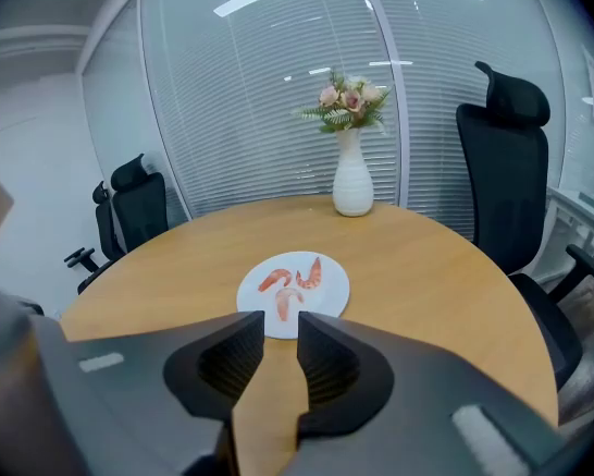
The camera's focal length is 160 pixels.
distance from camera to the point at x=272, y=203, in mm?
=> 579 millimeters
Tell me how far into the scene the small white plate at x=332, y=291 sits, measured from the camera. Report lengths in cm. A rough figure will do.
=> 20 centimeters
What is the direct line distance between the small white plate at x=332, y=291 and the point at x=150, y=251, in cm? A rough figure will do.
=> 55 centimeters
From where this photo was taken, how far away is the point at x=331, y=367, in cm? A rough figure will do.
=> 7 centimeters
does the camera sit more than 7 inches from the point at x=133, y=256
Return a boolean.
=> True
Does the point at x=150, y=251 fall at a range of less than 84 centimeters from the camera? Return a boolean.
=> True
